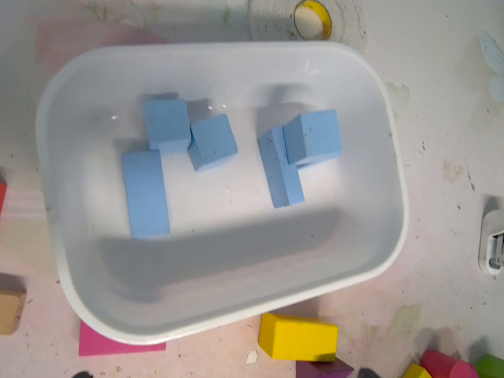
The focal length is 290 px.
**As a diptych made by cutting this image in two, which panel shows the blue brick at pixel (x=141, y=163), right or left?**
left

**Of the two sideways gaps around the blue brick at pixel (x=141, y=163), is the gap to the left border the smaller one?**
yes

